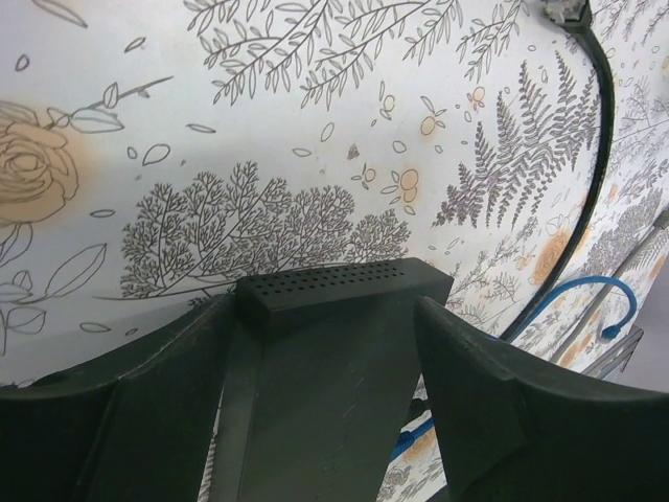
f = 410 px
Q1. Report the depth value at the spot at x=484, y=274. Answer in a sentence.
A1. From the viewpoint of this photo, the spot at x=484, y=274 is 263 mm away.

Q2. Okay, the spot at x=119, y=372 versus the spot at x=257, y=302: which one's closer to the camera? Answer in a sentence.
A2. Looking at the spot at x=119, y=372 and the spot at x=257, y=302, the camera sits closer to the spot at x=119, y=372.

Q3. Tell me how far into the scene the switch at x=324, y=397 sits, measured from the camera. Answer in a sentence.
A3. The camera sees the switch at x=324, y=397 at a depth of 166 mm.

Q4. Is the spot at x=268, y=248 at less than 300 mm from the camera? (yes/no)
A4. Yes

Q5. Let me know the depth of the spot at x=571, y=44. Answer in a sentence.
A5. The depth of the spot at x=571, y=44 is 215 mm.

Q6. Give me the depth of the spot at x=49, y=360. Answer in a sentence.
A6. The spot at x=49, y=360 lies at roughly 122 mm from the camera.

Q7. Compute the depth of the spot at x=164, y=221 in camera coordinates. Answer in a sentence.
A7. Seen from the camera, the spot at x=164, y=221 lies at a depth of 125 mm.

